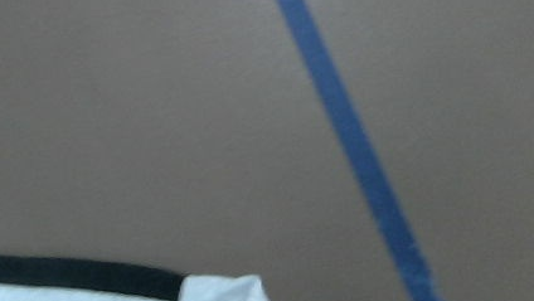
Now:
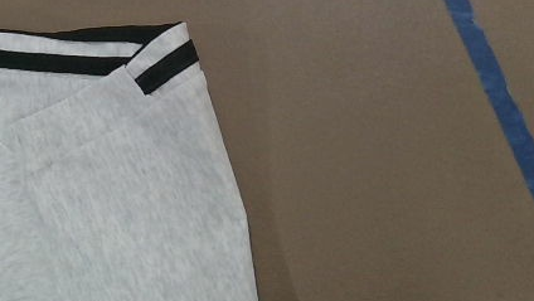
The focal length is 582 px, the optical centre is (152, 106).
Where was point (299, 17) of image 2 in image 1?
[191, 259]
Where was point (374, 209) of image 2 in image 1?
out of view
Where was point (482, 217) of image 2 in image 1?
out of view
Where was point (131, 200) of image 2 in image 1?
out of view
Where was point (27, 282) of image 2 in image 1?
out of view
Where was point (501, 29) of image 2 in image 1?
out of view
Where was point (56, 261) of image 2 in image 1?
out of view
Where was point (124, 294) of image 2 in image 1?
out of view
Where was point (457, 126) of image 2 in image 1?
out of view
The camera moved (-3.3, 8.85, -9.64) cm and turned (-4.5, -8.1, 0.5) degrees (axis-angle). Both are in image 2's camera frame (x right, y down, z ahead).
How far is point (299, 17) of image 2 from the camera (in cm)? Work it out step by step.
In image 1: (191, 259)
Lens distortion: small
Without the rotation = (191, 259) rotated by (4.5, 8.1, -0.5) degrees = (275, 213)
Parallax in y = 213 − 17 = 196 px
Pixels from centre = 213 − 106 = 107 px
Depth = (focal length × move down − pixels from centre × move ahead) ÷ parallax = (582 × 8.85 − 107 × (-9.64)) ÷ 196 = (5150.7 − (-1031.48)) ÷ 196 = 6182.18 ÷ 196 = 31.5 cm
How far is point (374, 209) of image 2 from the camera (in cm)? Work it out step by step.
In image 1: out of view, so can't triangulate
Depth ≈ 28.5 cm
